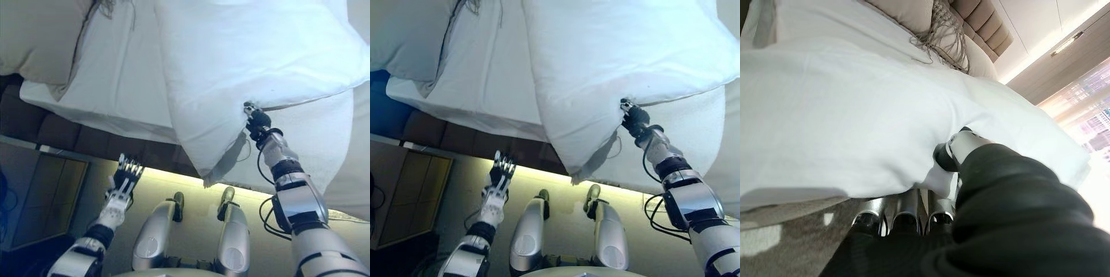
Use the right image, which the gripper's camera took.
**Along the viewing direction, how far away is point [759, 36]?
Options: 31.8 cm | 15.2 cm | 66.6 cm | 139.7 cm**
31.8 cm

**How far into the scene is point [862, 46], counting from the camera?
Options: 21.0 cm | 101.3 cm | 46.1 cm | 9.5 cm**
46.1 cm

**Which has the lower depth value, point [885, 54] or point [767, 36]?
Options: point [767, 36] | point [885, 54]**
point [767, 36]

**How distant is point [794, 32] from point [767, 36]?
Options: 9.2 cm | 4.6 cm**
4.6 cm

